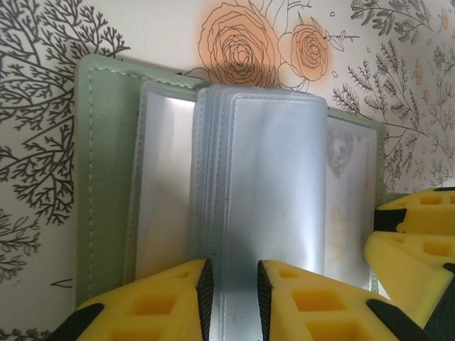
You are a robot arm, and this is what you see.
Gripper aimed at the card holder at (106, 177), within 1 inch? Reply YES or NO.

NO.

